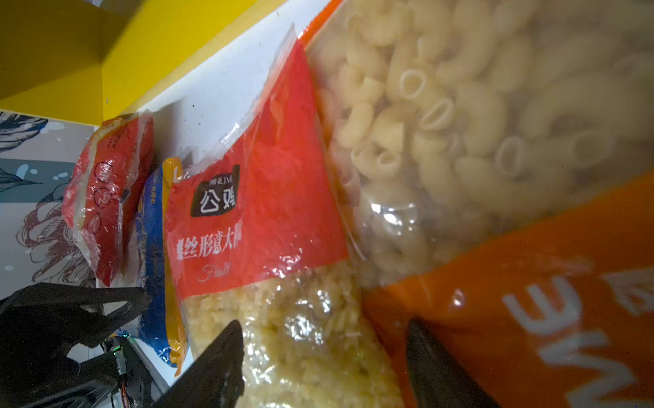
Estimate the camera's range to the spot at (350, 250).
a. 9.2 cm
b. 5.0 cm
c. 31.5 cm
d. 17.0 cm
a. 9.2 cm
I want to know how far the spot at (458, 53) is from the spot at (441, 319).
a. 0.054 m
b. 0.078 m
b. 0.078 m
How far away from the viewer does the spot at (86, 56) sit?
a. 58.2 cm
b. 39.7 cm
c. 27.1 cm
b. 39.7 cm
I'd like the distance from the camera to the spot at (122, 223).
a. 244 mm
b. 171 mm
a. 244 mm
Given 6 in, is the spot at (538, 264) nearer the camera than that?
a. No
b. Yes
b. Yes
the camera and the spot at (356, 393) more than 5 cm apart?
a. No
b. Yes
b. Yes
